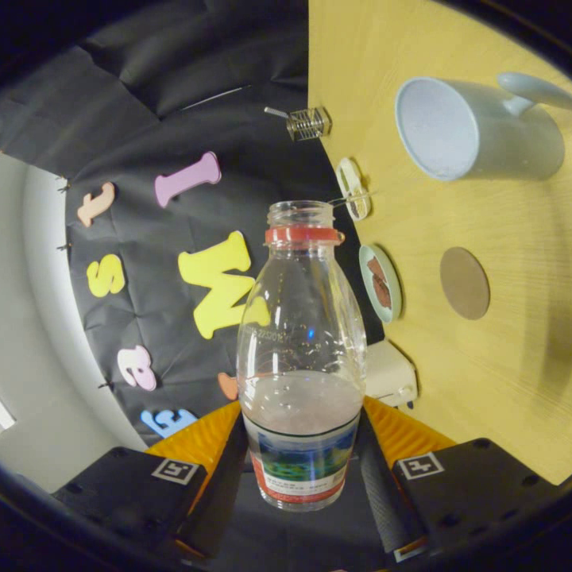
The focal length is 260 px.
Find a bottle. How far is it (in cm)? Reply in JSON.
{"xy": [302, 340], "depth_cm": 9.5}
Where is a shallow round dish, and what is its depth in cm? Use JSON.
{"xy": [372, 253], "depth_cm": 57.3}
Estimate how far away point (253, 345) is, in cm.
10.0
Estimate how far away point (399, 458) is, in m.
0.073
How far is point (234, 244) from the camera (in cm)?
84.3
